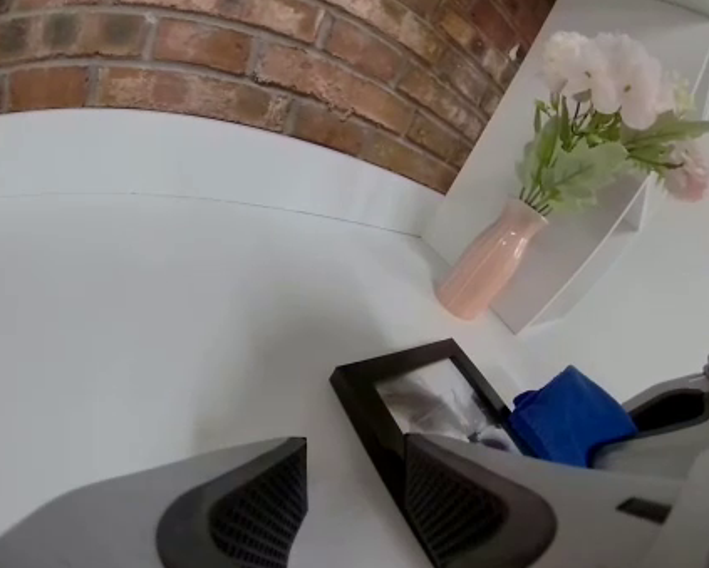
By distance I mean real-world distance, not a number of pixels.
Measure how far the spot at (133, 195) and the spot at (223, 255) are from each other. roughly 13.4cm
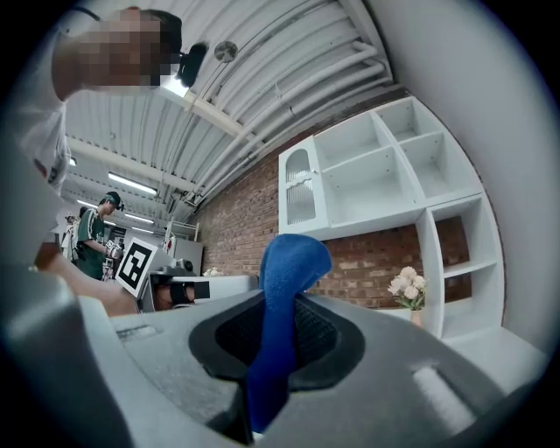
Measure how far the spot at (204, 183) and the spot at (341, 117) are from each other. roughly 254.3cm
